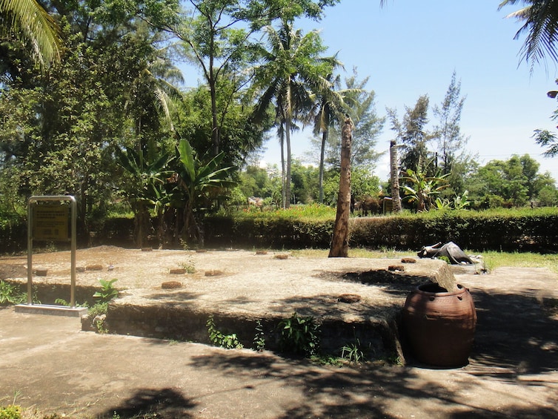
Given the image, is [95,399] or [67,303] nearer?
[95,399]

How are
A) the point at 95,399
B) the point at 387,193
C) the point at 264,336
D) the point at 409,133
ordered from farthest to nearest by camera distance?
the point at 409,133, the point at 387,193, the point at 264,336, the point at 95,399

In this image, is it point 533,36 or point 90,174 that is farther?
point 90,174

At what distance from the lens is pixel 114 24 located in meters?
15.0

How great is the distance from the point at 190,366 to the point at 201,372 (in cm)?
21

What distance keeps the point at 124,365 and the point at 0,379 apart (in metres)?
1.09

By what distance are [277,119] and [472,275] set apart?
27.4 meters

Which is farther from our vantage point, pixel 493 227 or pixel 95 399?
pixel 493 227

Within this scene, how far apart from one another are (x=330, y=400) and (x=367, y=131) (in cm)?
4556

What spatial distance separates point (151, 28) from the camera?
56.9 feet

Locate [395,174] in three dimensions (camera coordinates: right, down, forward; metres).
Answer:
(4.79, -1.44, 19.07)

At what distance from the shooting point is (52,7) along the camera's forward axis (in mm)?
19723

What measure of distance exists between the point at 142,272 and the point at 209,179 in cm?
579

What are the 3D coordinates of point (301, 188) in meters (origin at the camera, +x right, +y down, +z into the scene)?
(2.89, -2.73, 60.34)

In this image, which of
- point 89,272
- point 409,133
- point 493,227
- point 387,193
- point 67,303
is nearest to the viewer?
point 67,303

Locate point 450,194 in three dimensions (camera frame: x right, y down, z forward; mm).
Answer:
(11561, -1005, 31370)

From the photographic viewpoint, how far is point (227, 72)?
18.9 meters

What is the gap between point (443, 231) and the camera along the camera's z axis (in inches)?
587

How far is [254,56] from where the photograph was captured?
16932 millimetres

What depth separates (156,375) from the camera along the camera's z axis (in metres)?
4.23

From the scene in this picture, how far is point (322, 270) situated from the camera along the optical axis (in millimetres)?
8475

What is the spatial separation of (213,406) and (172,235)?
11.5 meters

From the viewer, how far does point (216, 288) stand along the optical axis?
266 inches
